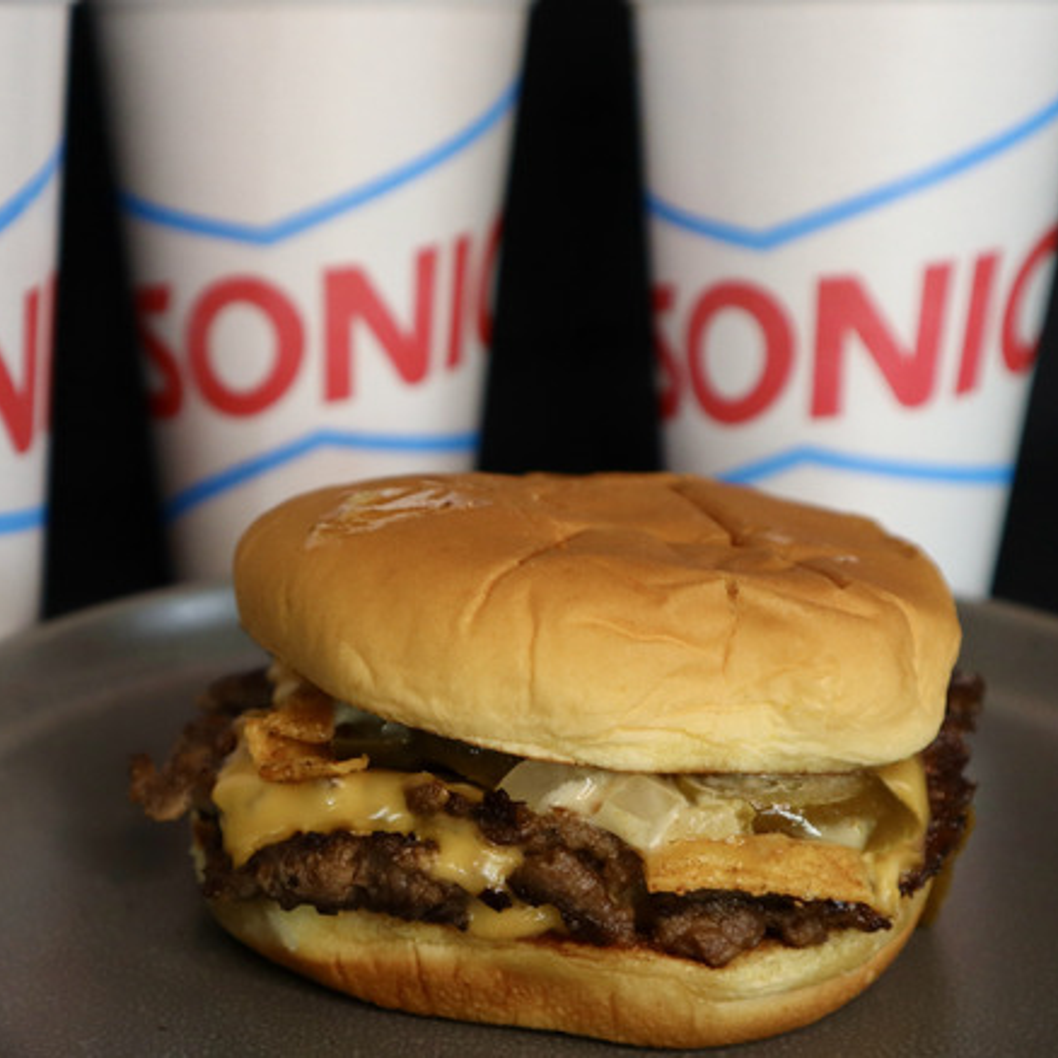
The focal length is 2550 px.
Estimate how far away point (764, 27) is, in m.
0.484
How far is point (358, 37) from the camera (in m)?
0.480
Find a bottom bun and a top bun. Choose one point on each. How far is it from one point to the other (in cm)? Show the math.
Bottom bun: pixel (568, 977), depth ≈ 36.3 cm
Top bun: pixel (605, 619), depth ≈ 35.6 cm
Gap in the image plane ≈ 5.1 cm
Depth gap = 36.3 - 35.6 = 0.7 cm
Total distance = √(gap in the image plane² + depth gap²) = √(5.1² + 0.7²) = 5.1 cm
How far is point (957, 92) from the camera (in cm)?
48.2
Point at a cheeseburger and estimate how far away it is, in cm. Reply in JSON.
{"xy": [580, 750], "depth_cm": 35.3}
